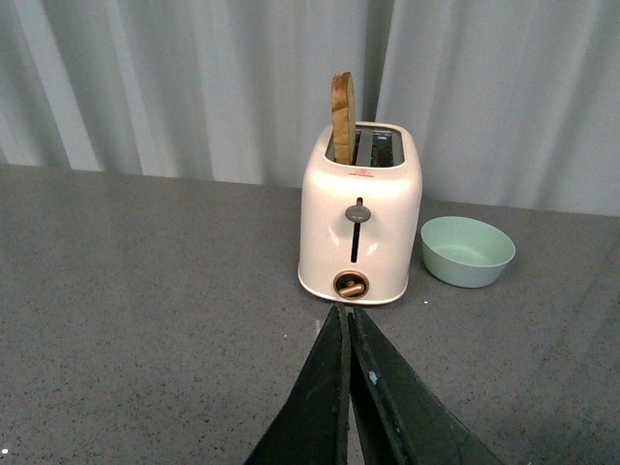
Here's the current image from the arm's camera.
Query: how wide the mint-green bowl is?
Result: 11.1 cm.
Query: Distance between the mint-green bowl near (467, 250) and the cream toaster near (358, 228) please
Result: 25.9 cm.
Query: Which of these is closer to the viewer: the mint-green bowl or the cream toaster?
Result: The cream toaster.
